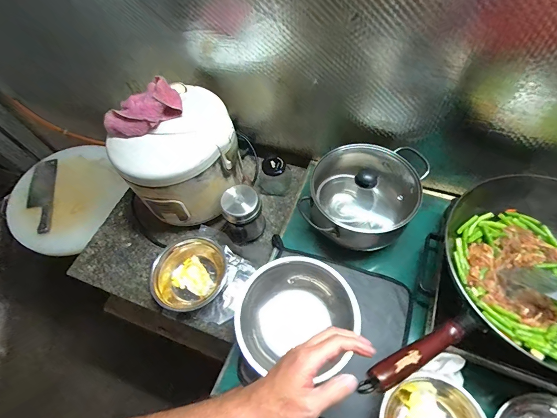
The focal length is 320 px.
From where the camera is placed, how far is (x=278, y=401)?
332mm

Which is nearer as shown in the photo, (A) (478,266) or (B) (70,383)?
(A) (478,266)

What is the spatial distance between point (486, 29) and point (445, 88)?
0.116 metres

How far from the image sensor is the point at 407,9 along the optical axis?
49.3 cm

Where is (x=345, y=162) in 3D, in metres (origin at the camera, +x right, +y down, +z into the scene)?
(0.147, -0.102, 0.702)

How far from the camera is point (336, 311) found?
1.855 ft

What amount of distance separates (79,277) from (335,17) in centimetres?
78.9

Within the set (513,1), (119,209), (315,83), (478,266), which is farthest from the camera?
(119,209)

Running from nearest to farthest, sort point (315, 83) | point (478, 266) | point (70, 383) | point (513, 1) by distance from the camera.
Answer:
point (513, 1) → point (478, 266) → point (315, 83) → point (70, 383)

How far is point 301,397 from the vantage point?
1.088ft

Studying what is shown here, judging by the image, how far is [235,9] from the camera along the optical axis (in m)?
0.589

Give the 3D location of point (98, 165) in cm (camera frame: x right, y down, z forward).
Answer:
(-60.8, -14.5, 107.3)

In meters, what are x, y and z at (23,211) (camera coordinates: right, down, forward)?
(-0.763, 0.009, 0.955)

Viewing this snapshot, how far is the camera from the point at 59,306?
1.565 m

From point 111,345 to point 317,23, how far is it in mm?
1682

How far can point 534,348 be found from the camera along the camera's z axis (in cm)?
49.7

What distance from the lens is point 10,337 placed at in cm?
151.4

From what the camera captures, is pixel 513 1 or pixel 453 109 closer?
pixel 513 1

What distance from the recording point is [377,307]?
0.646m

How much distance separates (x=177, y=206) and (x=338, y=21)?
465 mm

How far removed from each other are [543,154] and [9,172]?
2.149 m

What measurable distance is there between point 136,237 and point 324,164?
1.638 feet

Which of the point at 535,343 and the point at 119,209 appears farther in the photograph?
the point at 119,209
